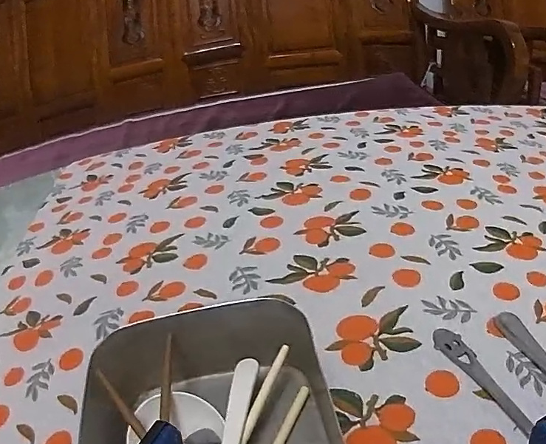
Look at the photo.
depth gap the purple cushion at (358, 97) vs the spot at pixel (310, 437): 862 millimeters
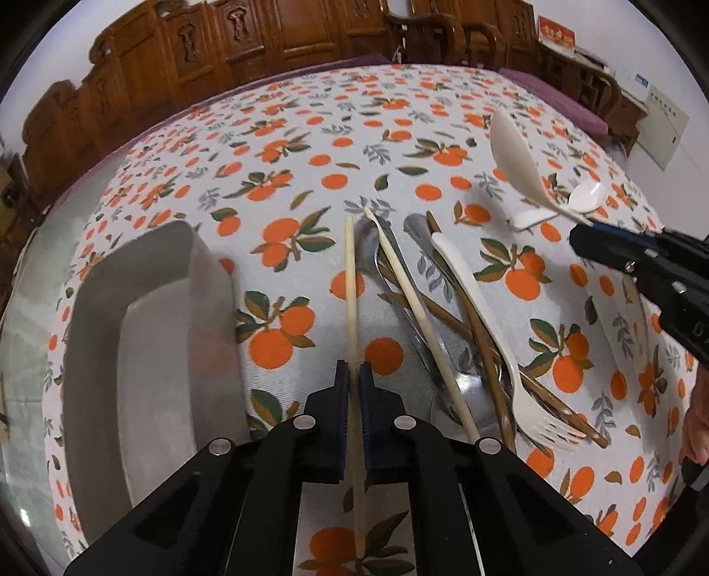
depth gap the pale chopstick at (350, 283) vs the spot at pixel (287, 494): 113 millimeters
